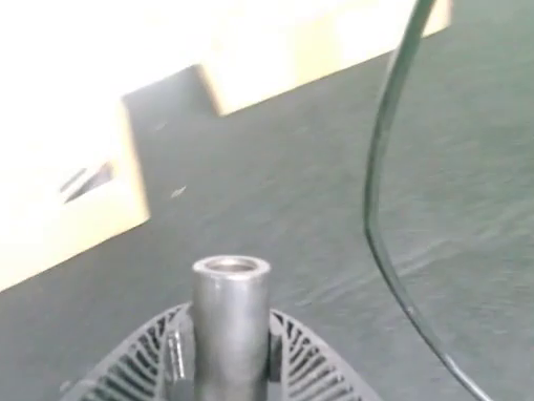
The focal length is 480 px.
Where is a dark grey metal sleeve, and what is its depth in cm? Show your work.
Position in the image: (231, 336)
Endpoints: (196, 335), (269, 337)
Apparent size = sqrt((269 - 196)^2 + (337 - 335)^2) = 73 px
Actual size ≈ 1.8 cm
Distance = focal length * actual size / apparent size = 480 * 1.8 / 73 = 11.8 cm
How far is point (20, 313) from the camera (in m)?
0.353
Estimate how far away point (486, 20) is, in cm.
36.7
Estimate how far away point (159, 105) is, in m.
0.464
